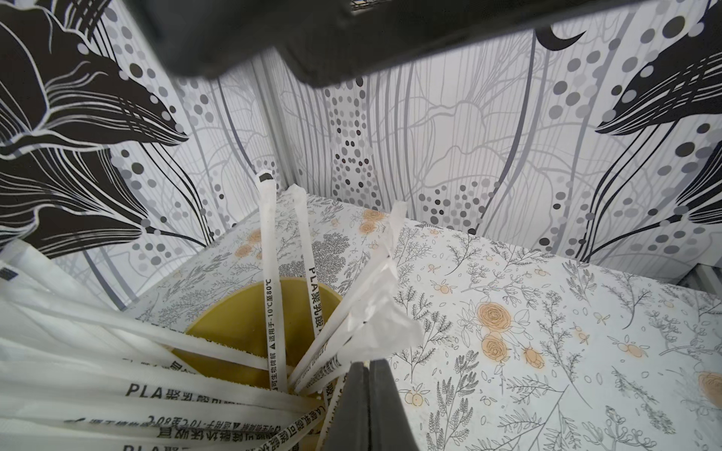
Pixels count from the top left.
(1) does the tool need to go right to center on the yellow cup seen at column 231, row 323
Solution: no
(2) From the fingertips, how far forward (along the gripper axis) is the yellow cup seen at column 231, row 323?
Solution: 64 mm
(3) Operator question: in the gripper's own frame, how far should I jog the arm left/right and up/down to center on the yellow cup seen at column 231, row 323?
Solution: left 90 mm, then down 44 mm
